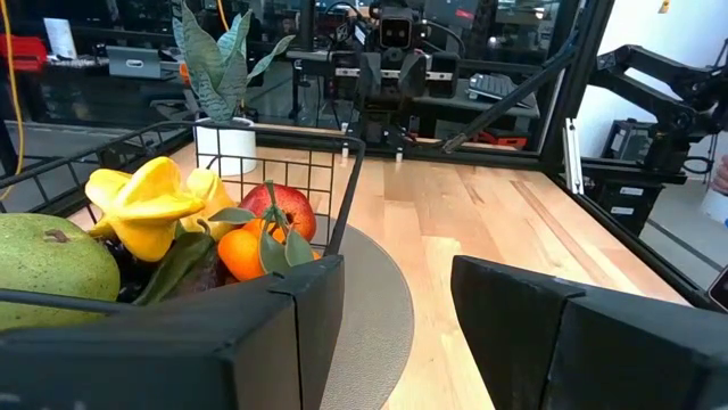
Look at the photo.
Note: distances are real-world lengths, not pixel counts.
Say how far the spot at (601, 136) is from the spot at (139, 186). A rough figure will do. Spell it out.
one hundred forty-nine inches

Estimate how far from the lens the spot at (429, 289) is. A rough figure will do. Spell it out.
fifteen inches

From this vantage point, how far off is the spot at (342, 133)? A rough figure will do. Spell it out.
thirty-two inches

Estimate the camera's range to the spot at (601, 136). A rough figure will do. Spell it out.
one hundred twenty-eight inches

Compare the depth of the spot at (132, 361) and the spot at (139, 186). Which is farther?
the spot at (139, 186)

